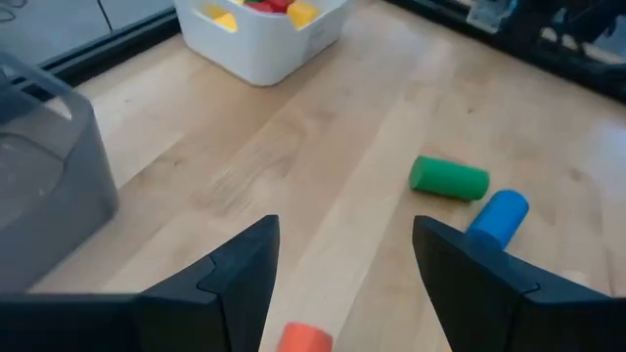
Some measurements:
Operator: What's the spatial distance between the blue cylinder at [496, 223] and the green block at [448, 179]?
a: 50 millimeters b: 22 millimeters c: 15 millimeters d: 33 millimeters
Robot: a
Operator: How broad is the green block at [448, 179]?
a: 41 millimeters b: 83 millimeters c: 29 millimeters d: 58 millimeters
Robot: c
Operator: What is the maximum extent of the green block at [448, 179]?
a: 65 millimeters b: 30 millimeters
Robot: a
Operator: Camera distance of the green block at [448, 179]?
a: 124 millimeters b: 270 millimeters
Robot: b
